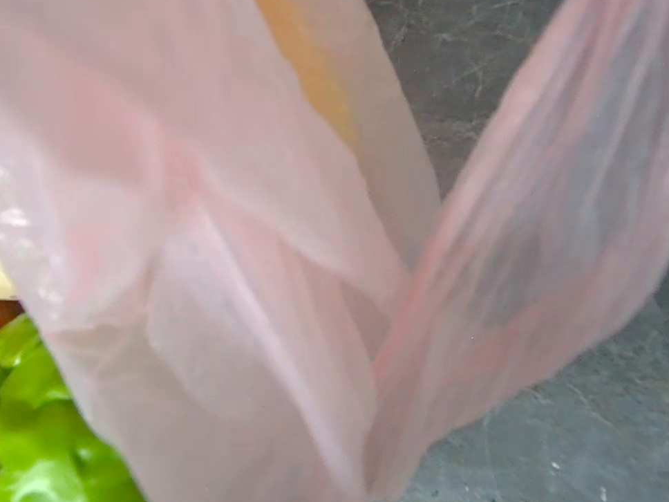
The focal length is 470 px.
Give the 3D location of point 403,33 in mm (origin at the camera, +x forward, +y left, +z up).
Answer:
(147, -22, 67)

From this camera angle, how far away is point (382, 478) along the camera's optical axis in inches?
5.18

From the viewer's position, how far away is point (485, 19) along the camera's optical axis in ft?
0.477

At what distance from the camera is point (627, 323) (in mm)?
145

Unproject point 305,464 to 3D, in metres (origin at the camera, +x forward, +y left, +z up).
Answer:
(0.107, 0.007, -0.044)

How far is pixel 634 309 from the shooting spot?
0.474 feet

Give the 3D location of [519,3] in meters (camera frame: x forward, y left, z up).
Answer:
(0.144, -0.058, 0.074)

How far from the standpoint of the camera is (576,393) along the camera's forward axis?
0.146 metres

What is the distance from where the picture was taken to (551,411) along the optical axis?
0.483 ft

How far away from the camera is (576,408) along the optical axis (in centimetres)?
14.7

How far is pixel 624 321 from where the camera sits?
0.145 metres

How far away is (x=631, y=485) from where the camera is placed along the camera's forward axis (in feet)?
0.479
